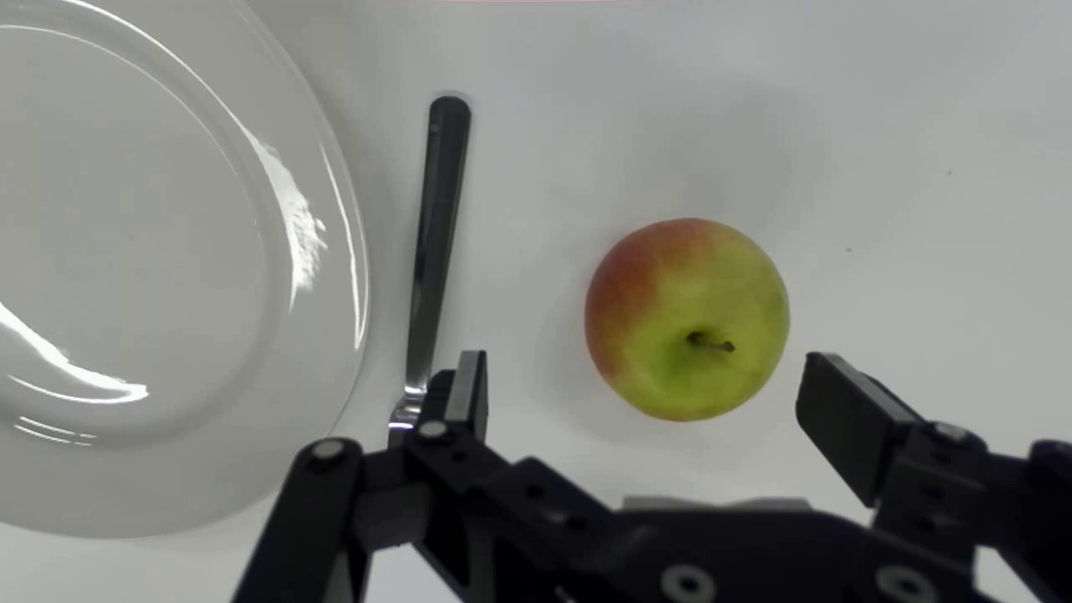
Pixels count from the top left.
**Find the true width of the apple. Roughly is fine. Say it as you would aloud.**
six centimetres

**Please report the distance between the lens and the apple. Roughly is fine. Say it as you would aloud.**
seventeen centimetres

